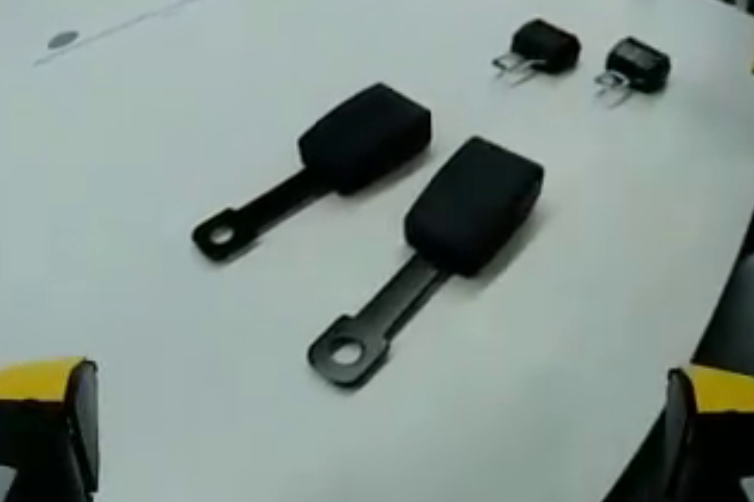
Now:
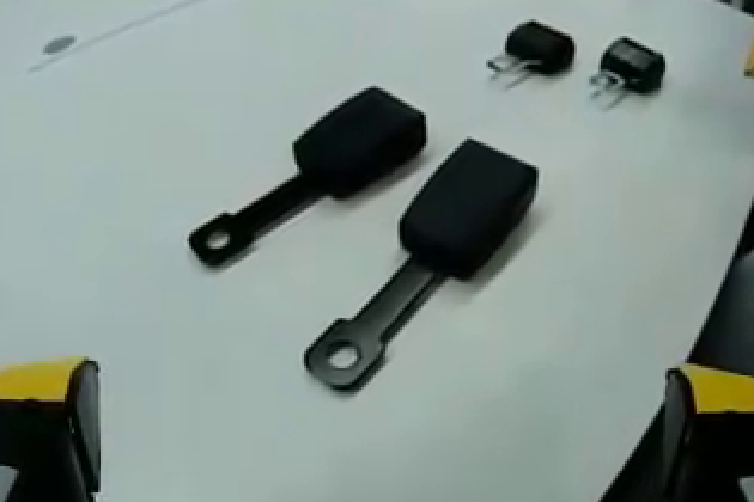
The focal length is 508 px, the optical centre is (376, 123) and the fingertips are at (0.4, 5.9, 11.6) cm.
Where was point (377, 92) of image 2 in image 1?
[382, 88]
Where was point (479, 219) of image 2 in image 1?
[484, 217]
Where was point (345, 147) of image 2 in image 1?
[351, 142]
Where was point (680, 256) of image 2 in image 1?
[685, 258]
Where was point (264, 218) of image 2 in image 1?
[268, 214]
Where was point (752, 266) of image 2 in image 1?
out of view
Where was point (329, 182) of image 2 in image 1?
[334, 178]
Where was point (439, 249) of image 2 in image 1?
[444, 247]
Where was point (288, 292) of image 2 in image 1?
[292, 288]
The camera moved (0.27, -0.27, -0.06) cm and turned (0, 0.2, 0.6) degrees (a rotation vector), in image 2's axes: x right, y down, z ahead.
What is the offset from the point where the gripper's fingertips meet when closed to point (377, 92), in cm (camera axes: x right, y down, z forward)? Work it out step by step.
Same point in image 1: (382, 88)
Lens distortion: small
Without the rotation = (382, 88) rotated by (0, -0.2, -0.6) degrees = (380, 88)
Disparity in y = 88 - 92 = -4 px, too small to triangulate
Depth: about 33.1 cm
Right of the camera = (x - centre x) * depth / focal length = (377 - 376) * 33.1 / 508 = 0.1 cm
Down from the camera = (y - centre y) * depth / focal length = (92 - 123) * 33.1 / 508 = -2.0 cm
Offset = (right, down, depth) - fingertips = (0.1, -2.0, 33.1) - (0.4, 5.9, 11.6) = (-0.3, -7.9, 21.5) cm
Between the fingers? no
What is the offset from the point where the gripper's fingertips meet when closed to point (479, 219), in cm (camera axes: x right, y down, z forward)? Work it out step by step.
Same point in image 1: (484, 217)
Lens distortion: small
Without the rotation = (484, 217) rotated by (0, -0.2, -0.6) degrees = (483, 216)
Disparity in x = 483 - 479 = 4 px, too small to triangulate
Depth: about 24.7 cm
Right of the camera: about 5.1 cm
Down from the camera: about 4.8 cm
Offset = (right, down, depth) - fingertips = (5.1, 4.8, 24.7) - (0.4, 5.9, 11.6) = (4.7, -1.1, 13.1) cm
Between the fingers? no
